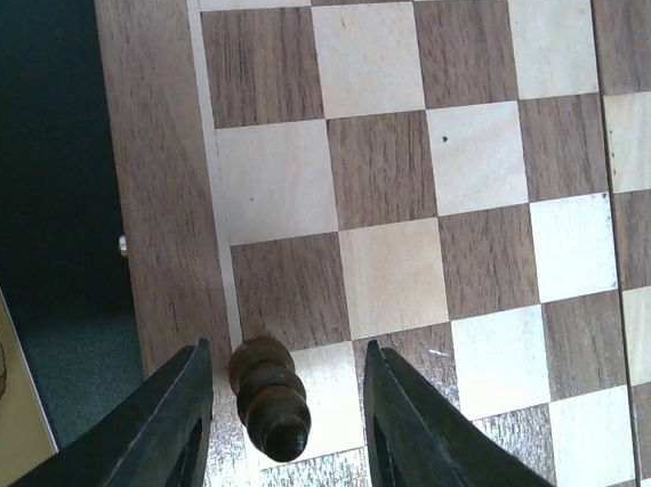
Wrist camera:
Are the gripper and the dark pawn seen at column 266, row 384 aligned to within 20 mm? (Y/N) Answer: Y.
